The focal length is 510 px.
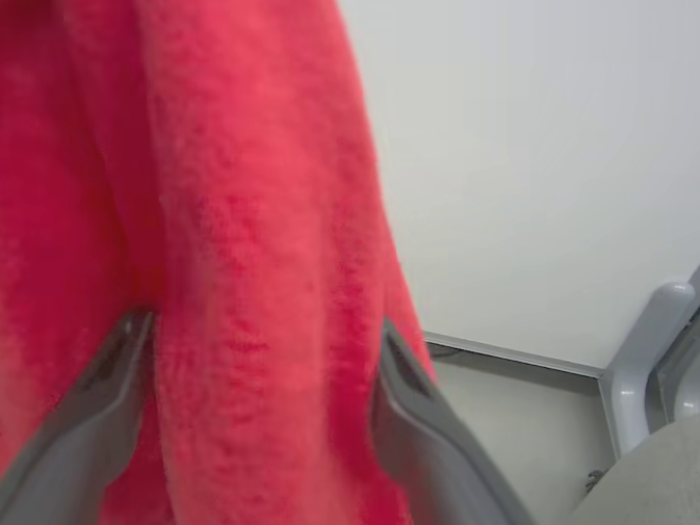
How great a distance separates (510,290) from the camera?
2.313ft

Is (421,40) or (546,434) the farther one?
(546,434)

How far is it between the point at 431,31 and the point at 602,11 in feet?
0.488

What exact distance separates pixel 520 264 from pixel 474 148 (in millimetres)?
168

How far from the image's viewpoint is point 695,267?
63.7 centimetres

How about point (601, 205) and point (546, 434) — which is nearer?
point (601, 205)

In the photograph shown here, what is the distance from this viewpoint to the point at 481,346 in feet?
2.539

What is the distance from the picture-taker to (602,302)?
0.691 meters

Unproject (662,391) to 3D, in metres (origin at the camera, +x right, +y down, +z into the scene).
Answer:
(0.412, 0.173, 0.733)

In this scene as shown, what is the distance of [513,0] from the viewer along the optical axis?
510 mm

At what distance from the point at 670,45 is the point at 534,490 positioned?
524 millimetres

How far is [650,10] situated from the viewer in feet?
1.629

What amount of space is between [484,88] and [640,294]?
0.324 meters

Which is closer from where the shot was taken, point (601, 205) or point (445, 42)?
point (445, 42)

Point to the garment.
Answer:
[242,240]

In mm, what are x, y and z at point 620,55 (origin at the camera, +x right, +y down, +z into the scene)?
(246, -190, 522)

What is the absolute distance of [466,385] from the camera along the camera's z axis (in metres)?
0.816

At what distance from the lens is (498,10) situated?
1.694ft
